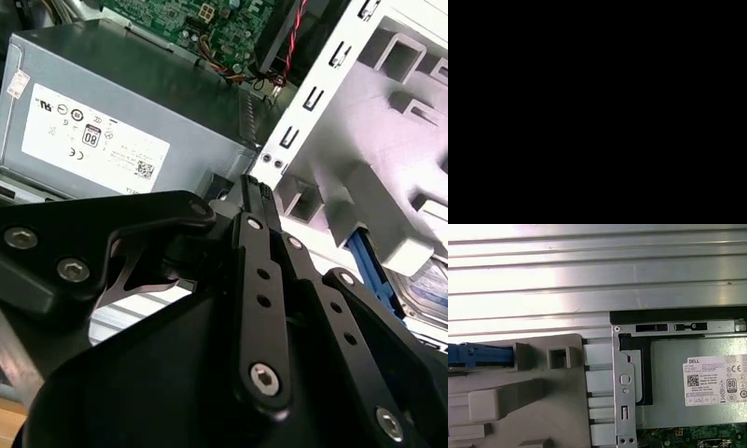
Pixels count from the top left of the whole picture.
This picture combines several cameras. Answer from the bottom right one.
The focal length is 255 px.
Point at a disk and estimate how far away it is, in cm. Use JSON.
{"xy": [472, 354], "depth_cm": 25.0}
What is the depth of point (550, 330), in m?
0.38
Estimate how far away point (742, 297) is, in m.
0.39
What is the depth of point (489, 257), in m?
0.38
